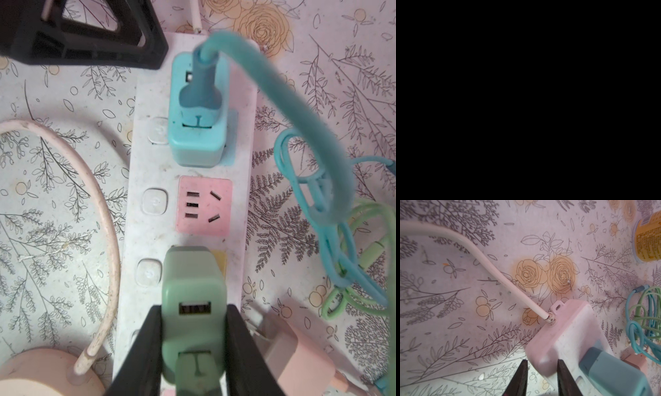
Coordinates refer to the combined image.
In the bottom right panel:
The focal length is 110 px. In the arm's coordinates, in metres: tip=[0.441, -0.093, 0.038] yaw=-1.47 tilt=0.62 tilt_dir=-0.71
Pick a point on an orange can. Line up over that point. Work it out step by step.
Orange can: at (660, 237)
Where the gripper would land: (542, 366)
Error right in the image ≈ 0.192 m
Error up in the image ≈ 0.137 m
Image right, in the arm's axes = (cos(yaw), sin(yaw)) = (cos(-1.47), sin(-1.47)) = (0.101, -0.995)
Image up, in the arm's axes = (-sin(yaw), cos(yaw)) = (0.995, 0.101)
Move = error right × image right + error up × image up = 0.192 × (0.101, -0.995) + 0.137 × (0.995, 0.101) = (0.156, -0.177) m
New position = tip + move = (0.441, -0.093) + (0.156, -0.177) = (0.597, -0.270) m
Length of the move = √(0.156² + (-0.177)²) = 0.236 m
Lined up already (within 0.02 m)? 0.236 ≥ 0.02, so no
